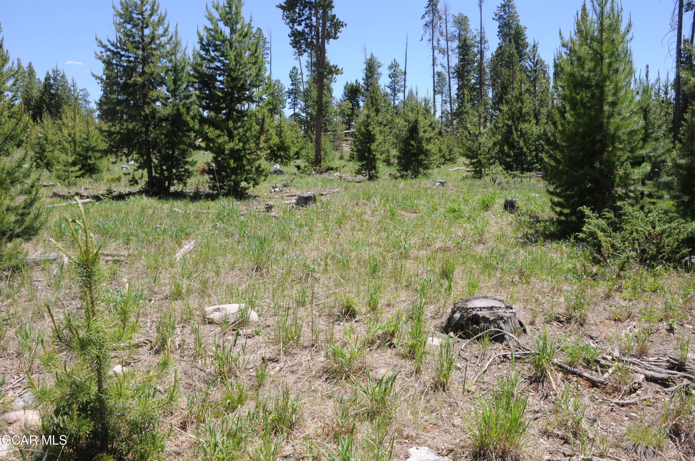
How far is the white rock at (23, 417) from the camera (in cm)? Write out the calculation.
Edge pixels: (2, 417), (40, 417)
Actual size ≈ 25.2 cm
Apparent size = 40 - 2 = 38 px
Focal length ≈ 390 px
Depth = focal length * actual size / apparent size = 390 * 25.2 / 38 = 258.6 cm
